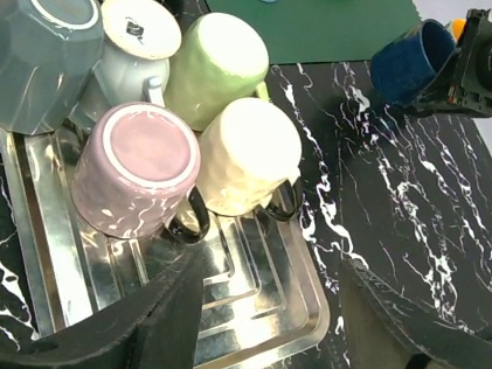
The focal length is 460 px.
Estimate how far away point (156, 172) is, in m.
0.335
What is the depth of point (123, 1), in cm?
37.0
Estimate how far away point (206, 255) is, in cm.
42.7
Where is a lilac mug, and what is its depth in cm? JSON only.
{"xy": [139, 164], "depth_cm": 33.1}
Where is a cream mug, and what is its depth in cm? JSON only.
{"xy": [250, 146], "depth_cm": 39.1}
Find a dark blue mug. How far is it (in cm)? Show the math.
Location: (414, 58)
Opposite edges: (378, 93), (444, 27)
Span in the image = sqrt((444 - 378)**2 + (93 - 27)**2) = 93 px
True span ~ 11.6 cm
Depth = focal length * true span / span in the image = 460 * 11.6 / 93 = 57.4 cm
